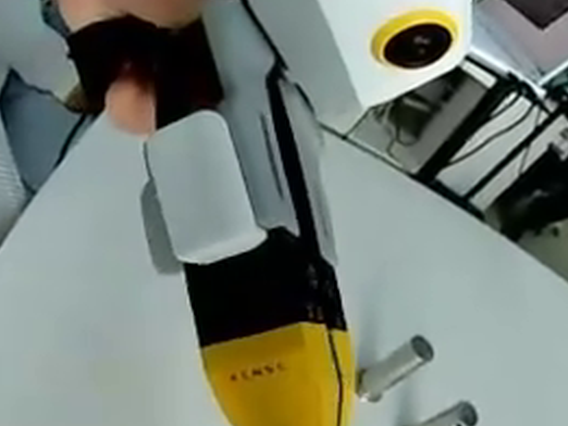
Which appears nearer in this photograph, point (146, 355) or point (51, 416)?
point (51, 416)

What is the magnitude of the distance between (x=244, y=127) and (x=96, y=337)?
0.202 m

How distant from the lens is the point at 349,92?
15.6 cm

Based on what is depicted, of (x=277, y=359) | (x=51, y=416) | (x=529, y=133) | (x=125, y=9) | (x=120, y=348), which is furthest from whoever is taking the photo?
(x=529, y=133)

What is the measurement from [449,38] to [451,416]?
0.226 metres

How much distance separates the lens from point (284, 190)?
0.107m

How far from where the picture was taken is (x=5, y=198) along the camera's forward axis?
279 millimetres

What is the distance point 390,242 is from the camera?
1.472 feet

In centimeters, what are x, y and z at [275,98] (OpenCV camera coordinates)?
(-0.2, -3.2, 12.5)

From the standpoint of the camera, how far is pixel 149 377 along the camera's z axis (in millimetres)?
249

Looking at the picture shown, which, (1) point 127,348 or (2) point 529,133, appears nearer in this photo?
(1) point 127,348

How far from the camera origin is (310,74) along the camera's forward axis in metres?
0.144

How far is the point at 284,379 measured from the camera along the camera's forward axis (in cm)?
9.3

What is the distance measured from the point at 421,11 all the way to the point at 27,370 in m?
0.249

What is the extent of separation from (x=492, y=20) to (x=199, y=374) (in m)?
0.733

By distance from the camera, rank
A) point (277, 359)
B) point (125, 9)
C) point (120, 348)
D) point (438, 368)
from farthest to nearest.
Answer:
point (438, 368), point (120, 348), point (125, 9), point (277, 359)

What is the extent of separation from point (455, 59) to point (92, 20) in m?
0.123

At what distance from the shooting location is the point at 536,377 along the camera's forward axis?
0.425 meters

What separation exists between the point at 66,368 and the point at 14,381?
0.032 metres

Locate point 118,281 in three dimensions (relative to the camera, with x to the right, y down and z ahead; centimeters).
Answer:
(-10.8, 4.1, 28.5)

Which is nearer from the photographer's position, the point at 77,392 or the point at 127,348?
the point at 77,392

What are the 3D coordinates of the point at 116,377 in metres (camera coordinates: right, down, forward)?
(-0.097, 0.090, 0.239)

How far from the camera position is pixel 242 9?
4.54 inches
